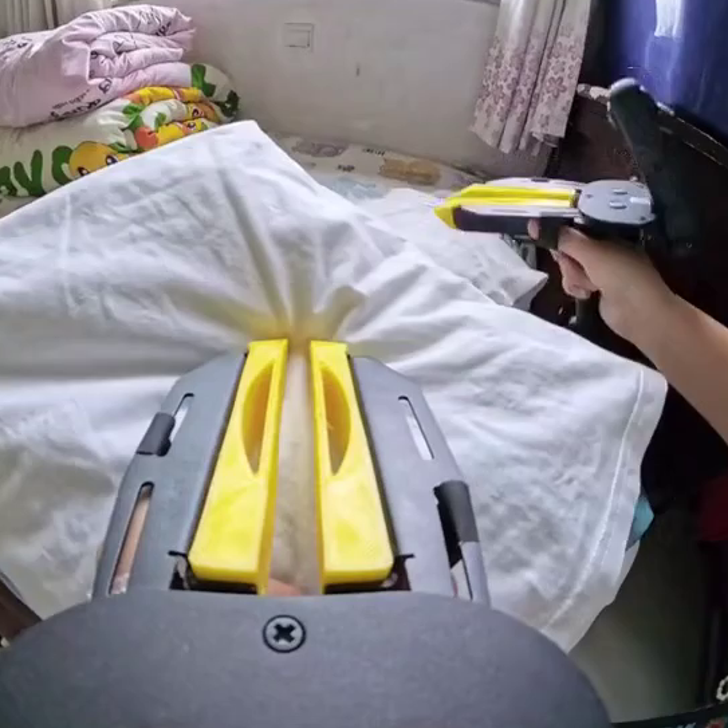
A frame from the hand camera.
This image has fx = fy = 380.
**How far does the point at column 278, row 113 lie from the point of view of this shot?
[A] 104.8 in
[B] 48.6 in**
[B] 48.6 in

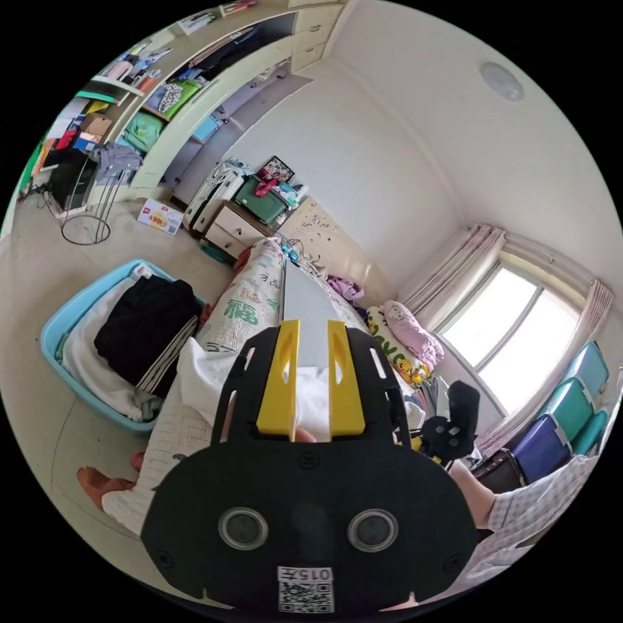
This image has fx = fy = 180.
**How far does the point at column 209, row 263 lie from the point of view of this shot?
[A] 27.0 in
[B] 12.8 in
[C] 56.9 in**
[C] 56.9 in

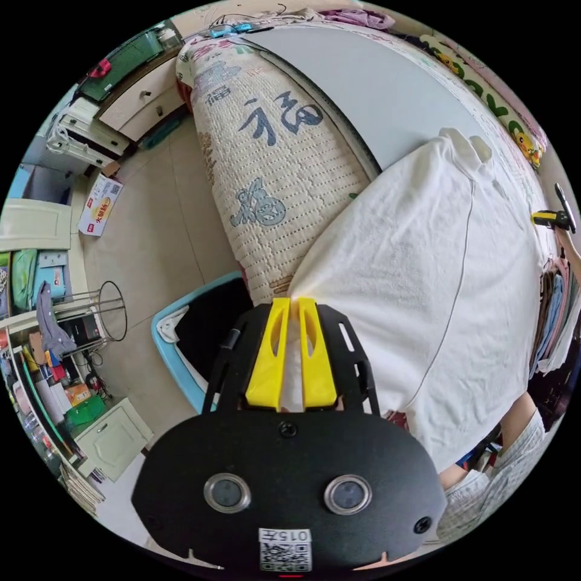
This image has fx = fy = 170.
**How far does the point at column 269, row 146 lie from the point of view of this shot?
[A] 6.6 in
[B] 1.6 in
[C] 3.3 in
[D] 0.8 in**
[A] 6.6 in

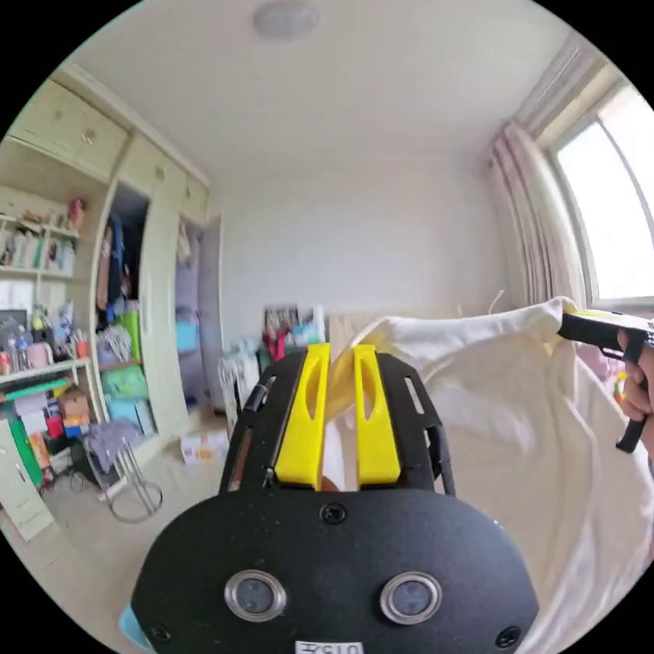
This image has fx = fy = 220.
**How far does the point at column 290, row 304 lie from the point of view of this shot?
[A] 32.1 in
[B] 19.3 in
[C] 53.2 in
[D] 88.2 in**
[D] 88.2 in

